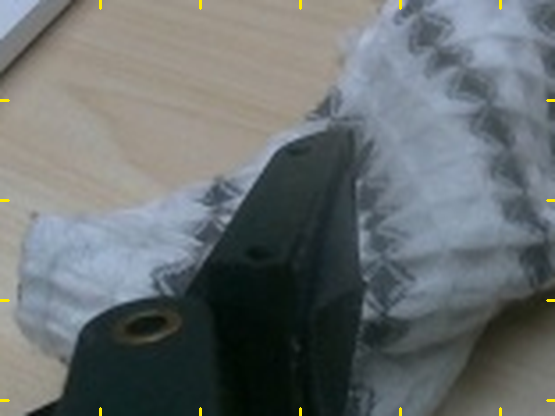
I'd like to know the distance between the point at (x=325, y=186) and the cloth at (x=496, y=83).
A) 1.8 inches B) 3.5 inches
B
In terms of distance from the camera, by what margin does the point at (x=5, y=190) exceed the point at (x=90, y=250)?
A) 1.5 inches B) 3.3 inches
B
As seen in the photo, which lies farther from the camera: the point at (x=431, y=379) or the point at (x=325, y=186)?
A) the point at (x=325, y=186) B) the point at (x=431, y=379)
B
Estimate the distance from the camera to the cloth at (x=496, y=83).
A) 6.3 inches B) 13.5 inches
A
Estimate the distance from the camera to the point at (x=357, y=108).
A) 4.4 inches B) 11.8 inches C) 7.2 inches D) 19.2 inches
C
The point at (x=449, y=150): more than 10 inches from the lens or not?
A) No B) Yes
A
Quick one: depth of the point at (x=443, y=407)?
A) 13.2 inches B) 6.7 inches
B
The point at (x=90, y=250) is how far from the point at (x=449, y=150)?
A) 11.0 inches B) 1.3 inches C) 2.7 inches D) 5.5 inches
C
